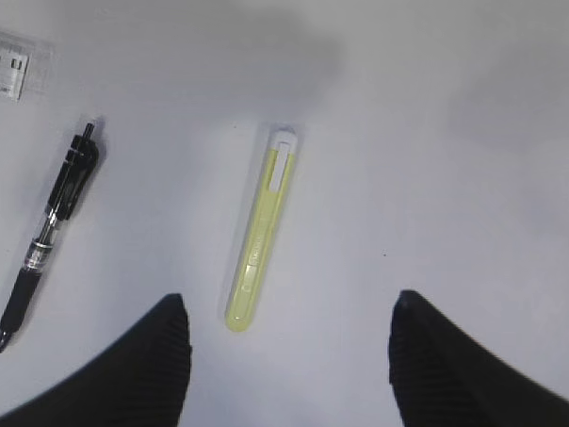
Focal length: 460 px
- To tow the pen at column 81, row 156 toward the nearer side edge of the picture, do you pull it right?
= no
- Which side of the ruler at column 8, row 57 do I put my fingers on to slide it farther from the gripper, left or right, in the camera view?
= right
